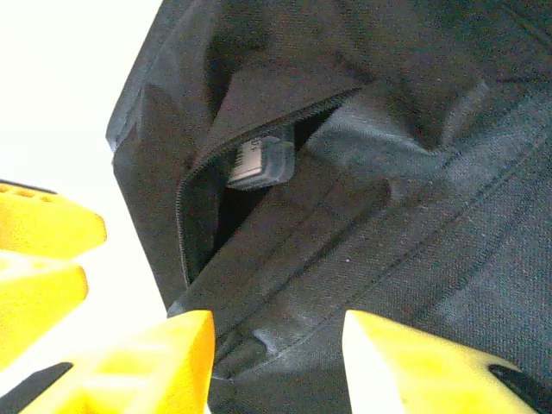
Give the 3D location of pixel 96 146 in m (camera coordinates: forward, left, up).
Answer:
(0.476, 0.251, 0.084)

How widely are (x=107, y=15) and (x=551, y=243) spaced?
0.590 m

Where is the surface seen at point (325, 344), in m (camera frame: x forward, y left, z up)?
(0.174, -0.027, -0.072)

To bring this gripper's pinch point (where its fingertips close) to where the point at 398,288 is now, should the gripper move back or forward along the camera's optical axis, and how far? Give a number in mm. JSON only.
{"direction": "forward", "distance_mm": 63}

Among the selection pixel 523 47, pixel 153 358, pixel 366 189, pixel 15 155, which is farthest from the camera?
pixel 15 155

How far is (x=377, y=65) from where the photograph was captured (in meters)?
0.147

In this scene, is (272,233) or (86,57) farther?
(86,57)

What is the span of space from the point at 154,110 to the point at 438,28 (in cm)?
16.3

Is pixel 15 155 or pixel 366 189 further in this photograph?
pixel 15 155

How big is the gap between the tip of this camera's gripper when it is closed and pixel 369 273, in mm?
84

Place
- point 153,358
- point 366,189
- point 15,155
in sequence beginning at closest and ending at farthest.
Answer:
point 153,358
point 366,189
point 15,155

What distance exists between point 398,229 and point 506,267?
44 millimetres

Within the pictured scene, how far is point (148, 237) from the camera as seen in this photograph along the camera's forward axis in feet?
0.734

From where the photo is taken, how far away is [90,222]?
17.7cm

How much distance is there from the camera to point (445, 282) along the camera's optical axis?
0.474ft

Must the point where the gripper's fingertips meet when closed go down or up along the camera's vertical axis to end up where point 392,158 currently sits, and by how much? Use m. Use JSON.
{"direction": "up", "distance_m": 0.055}

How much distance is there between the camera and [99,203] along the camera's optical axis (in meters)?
0.444

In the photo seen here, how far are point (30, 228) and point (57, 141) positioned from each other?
46.9 centimetres

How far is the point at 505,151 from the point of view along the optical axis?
131 millimetres

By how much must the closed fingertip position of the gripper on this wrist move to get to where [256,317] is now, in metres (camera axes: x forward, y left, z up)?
(0.102, 0.011, -0.031)

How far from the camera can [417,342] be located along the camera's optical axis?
0.235 feet

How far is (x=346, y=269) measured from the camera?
0.172m

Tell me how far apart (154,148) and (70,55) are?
0.464 m

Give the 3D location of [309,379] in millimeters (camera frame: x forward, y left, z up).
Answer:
(181, -19, -94)

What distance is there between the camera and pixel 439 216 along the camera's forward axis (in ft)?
0.487

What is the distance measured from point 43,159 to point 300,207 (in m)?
0.541

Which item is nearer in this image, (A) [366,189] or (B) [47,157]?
(A) [366,189]
